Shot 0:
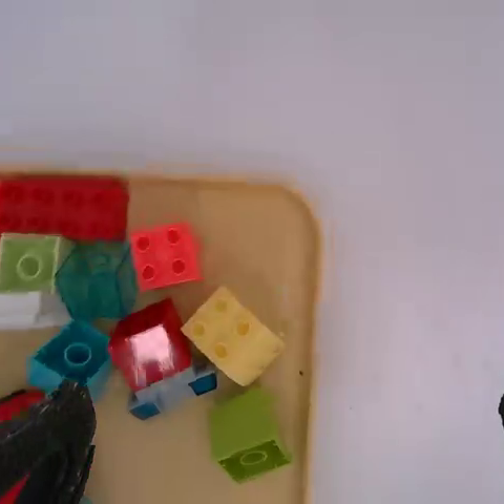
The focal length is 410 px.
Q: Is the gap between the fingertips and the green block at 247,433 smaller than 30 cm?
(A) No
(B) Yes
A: (B)
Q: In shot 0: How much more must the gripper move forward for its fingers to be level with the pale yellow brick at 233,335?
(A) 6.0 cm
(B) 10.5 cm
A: (B)
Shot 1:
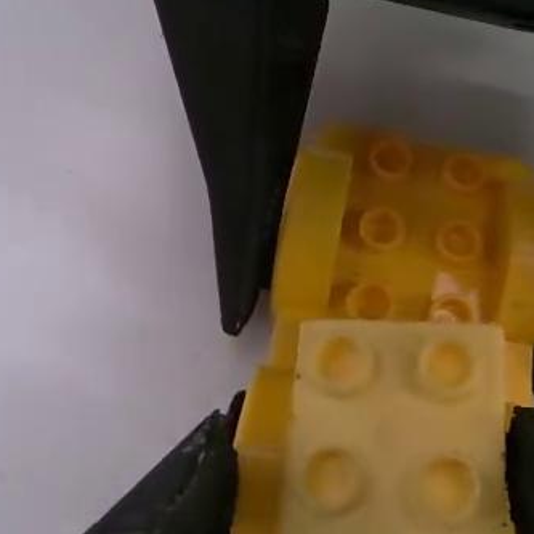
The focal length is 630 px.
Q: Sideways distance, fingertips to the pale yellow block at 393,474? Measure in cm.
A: 0.5 cm right
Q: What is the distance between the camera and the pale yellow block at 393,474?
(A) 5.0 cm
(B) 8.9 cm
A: (B)
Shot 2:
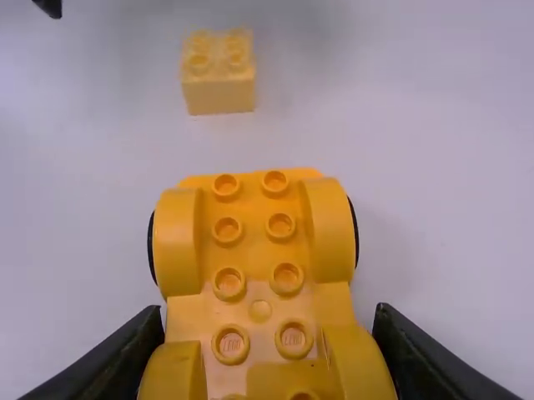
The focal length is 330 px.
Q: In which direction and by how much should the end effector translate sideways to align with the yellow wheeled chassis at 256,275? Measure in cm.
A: 0.4 cm left
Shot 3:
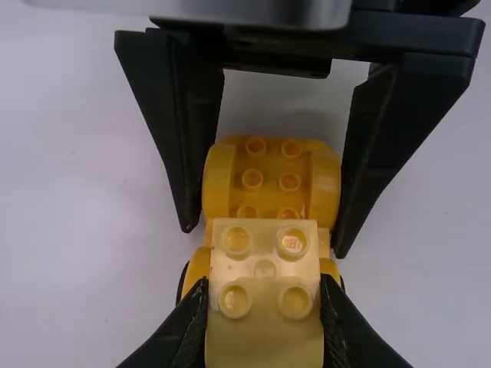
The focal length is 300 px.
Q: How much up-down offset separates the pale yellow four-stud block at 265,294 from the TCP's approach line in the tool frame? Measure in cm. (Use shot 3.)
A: 0.8 cm up
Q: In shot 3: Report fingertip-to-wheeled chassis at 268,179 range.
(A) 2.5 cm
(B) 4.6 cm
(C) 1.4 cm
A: (B)
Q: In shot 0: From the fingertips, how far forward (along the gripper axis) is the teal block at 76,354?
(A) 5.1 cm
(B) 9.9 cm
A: (B)
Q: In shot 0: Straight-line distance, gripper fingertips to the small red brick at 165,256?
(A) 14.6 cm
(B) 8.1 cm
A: (A)
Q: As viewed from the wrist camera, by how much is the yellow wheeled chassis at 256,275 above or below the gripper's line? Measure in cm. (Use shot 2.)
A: 1.8 cm up
